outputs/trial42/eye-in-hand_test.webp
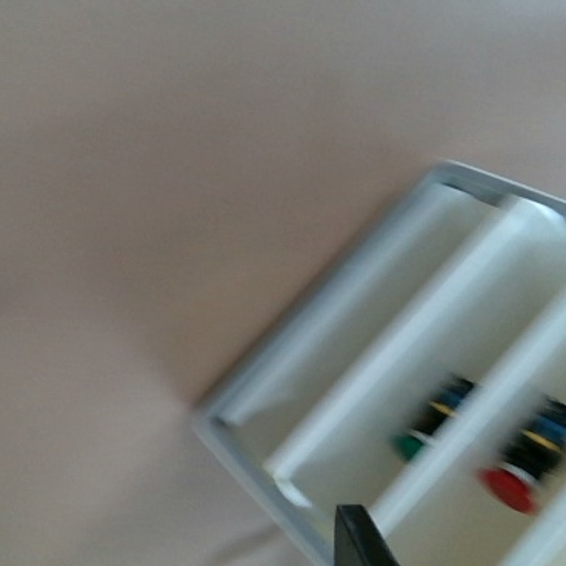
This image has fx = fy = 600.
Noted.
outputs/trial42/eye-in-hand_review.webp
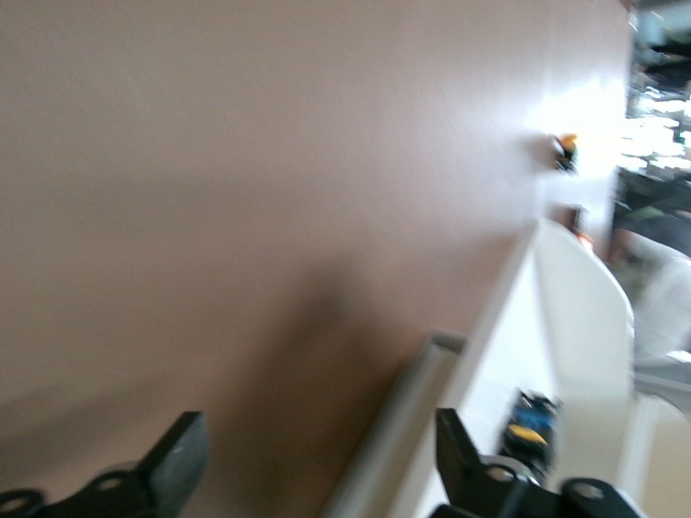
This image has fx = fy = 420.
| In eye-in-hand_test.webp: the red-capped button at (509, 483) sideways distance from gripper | 220 millimeters right. |
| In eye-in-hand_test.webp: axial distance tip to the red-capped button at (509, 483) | 231 millimeters. |
